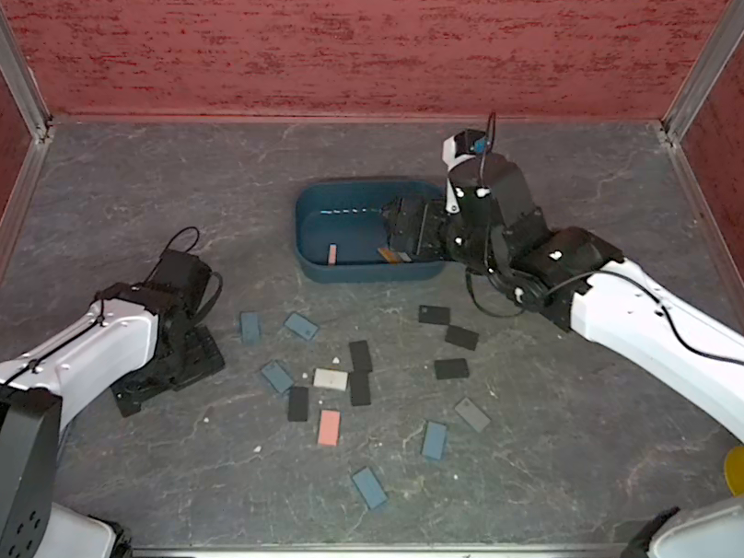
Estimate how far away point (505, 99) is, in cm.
122.2
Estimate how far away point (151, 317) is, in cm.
63.6
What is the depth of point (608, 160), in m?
1.19
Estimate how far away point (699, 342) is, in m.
0.49
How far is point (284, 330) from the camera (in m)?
0.96
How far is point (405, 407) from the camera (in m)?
0.90
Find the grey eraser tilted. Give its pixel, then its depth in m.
(465, 408), 0.891 m
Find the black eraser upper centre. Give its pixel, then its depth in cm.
(359, 350), 94.8 cm
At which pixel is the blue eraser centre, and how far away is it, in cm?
(277, 377), 91.7 cm
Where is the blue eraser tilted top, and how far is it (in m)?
(299, 324), 0.969 m
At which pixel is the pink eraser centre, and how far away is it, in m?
(330, 420), 0.881 m
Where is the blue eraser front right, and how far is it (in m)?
(435, 435), 0.866 m
